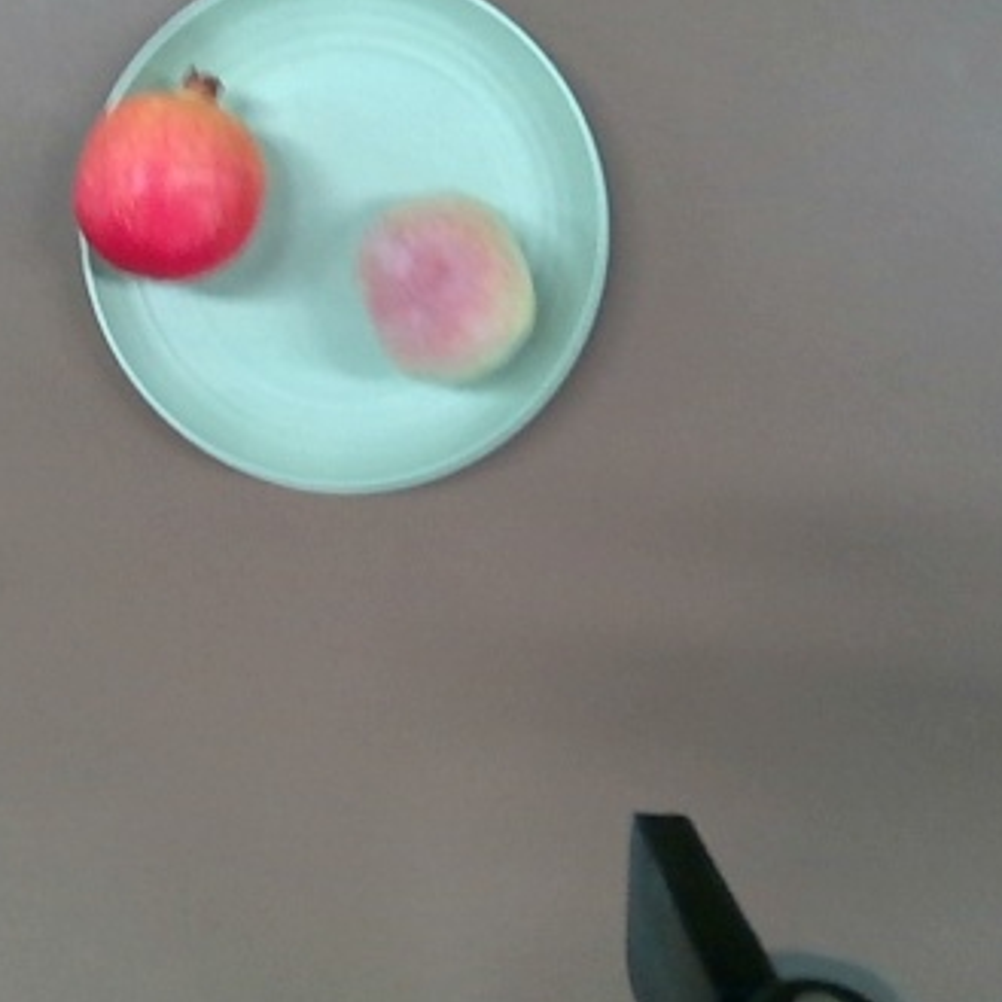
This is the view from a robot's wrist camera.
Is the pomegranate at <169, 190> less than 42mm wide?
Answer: no
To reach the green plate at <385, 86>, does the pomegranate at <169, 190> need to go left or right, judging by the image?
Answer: right
